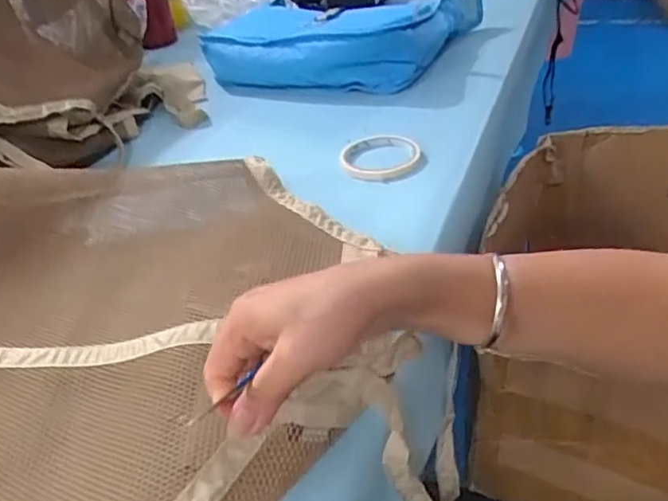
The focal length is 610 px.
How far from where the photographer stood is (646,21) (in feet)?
7.967

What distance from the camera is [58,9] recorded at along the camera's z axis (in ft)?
3.297

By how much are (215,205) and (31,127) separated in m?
0.233

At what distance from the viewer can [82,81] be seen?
0.750 meters

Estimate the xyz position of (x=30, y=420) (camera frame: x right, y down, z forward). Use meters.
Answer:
(-0.209, 0.117, 0.418)

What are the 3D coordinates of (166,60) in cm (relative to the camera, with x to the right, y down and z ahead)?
(-31.1, -35.2, 111.1)

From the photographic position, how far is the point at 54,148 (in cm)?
66.7

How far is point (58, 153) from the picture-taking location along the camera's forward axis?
26.48 inches

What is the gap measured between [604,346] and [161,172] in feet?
1.372

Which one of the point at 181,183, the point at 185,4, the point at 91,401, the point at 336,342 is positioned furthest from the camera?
the point at 185,4

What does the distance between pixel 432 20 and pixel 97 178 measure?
51.6 centimetres

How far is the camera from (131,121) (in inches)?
30.84

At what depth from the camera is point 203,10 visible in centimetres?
109.1

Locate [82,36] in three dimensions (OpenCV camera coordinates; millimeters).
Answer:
(-380, -324, 907)

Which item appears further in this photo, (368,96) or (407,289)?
(368,96)

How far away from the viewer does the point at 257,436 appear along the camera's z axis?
34.7 cm

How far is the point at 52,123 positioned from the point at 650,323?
60.8cm

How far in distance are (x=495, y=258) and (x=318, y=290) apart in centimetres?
11.1

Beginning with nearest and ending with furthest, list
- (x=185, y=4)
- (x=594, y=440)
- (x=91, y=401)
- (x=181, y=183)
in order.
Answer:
1. (x=91, y=401)
2. (x=594, y=440)
3. (x=181, y=183)
4. (x=185, y=4)

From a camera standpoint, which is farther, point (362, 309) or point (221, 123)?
point (221, 123)

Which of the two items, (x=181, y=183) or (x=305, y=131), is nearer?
(x=181, y=183)

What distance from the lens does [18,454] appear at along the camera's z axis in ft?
1.308

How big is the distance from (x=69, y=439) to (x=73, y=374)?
5.3 centimetres
